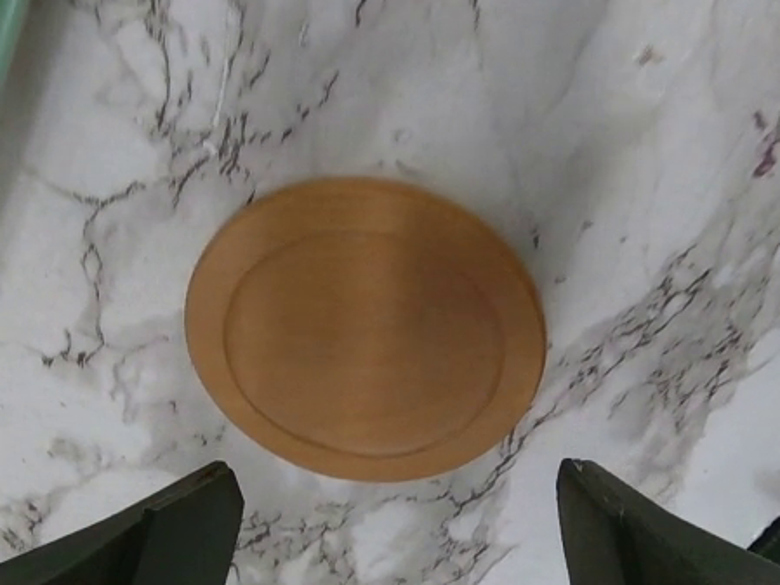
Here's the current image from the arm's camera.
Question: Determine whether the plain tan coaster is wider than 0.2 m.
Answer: no

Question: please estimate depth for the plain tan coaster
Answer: 0.167 m

